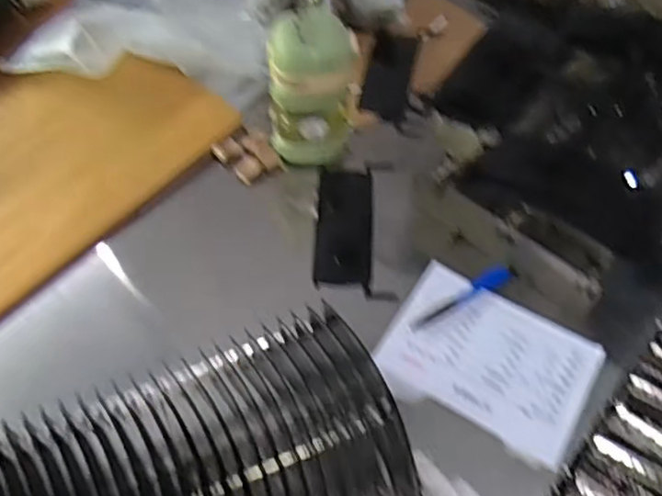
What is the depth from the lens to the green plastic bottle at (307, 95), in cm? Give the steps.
Edge pixels: (310, 5), (318, 166)
Actual span parallel to the image plane ≈ 16.7 cm
Apparent span = √((318 - 310)² + (166 - 5)²) = 161 px
Focal length ≈ 670 px
Depth = focal length × actual span / apparent span = 670 × 16.7 / 161 = 69.5 cm
